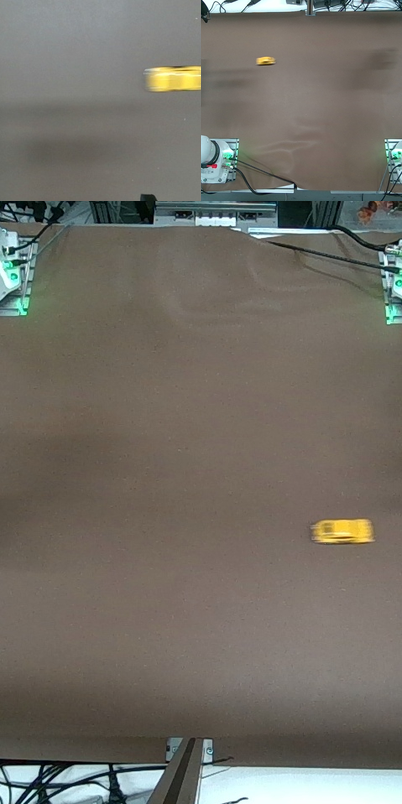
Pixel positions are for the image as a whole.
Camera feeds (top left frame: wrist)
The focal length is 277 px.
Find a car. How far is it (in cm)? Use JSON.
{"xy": [179, 78], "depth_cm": 53.5}
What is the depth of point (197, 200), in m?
0.581
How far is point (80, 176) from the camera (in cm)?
56.7
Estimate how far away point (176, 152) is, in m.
0.562
